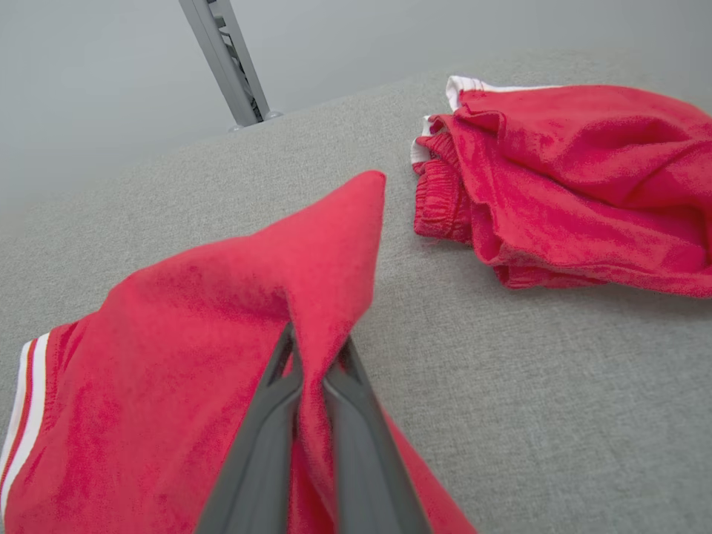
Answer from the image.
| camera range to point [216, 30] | 56 centimetres |
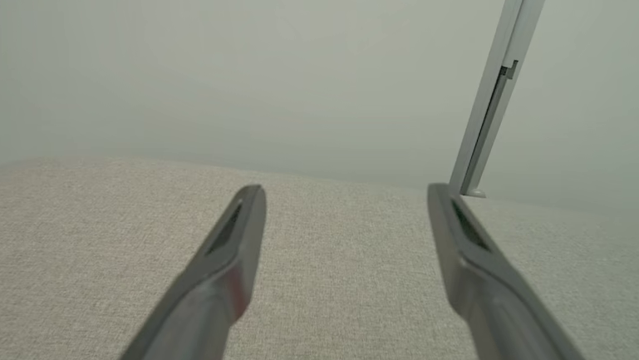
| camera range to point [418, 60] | 68 centimetres |
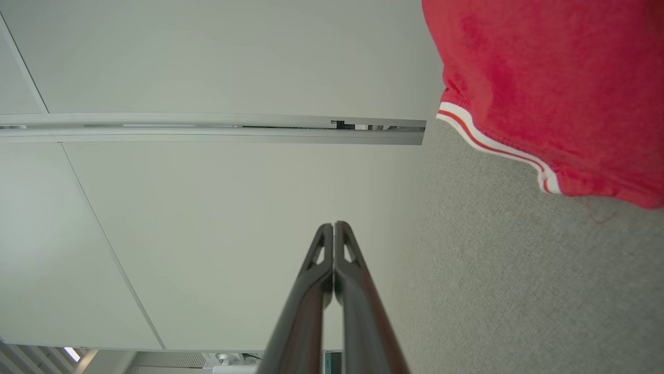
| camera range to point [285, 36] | 57 centimetres |
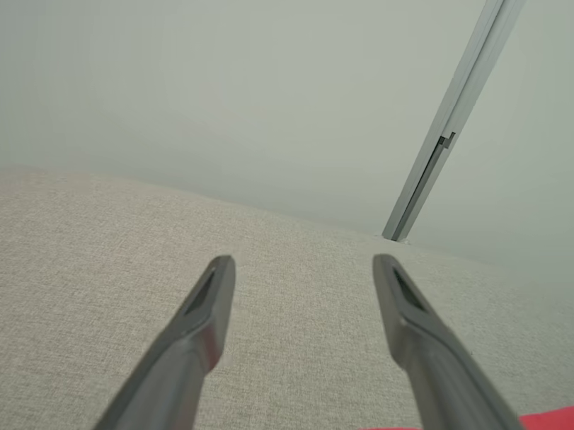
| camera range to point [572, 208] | 76 centimetres |
